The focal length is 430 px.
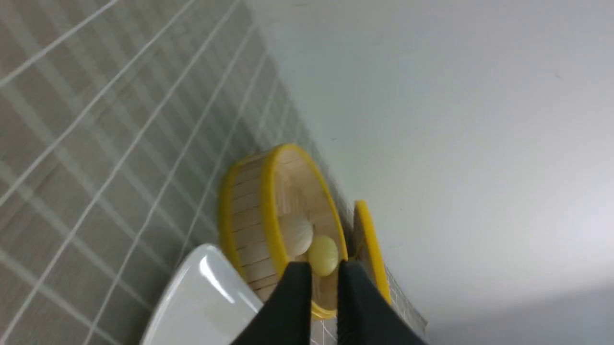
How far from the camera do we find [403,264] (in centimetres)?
113.1

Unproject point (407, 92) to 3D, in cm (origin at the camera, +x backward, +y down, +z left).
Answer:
(-78.4, -15.5, -17.8)

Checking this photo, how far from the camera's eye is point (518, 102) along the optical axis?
77.8 centimetres

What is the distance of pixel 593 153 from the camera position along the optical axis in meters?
0.845

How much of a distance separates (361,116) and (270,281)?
46.3 centimetres

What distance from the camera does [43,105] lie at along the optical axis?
305 mm

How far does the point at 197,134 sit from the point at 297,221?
0.158 metres

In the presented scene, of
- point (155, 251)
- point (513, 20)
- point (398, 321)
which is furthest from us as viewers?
point (513, 20)

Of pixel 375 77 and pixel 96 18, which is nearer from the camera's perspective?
pixel 96 18

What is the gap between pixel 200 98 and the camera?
1.680 ft

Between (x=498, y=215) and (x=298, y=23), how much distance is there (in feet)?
2.038

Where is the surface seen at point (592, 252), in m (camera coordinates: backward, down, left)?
(-1.047, 0.180, -0.681)

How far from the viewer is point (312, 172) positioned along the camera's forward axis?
62.5 centimetres

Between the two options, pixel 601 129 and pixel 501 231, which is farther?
pixel 501 231

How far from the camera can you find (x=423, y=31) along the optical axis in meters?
0.703

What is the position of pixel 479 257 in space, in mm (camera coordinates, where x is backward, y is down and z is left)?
(-1091, 199, -428)

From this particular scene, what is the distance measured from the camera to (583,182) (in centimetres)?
89.9

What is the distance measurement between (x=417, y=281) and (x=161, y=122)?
3.080ft

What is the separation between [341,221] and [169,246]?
1.743 feet

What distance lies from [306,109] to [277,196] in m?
0.316

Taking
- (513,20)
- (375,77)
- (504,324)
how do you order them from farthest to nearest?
(504,324)
(375,77)
(513,20)

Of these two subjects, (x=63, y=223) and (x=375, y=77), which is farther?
(x=375, y=77)

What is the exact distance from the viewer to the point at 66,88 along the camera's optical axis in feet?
1.074
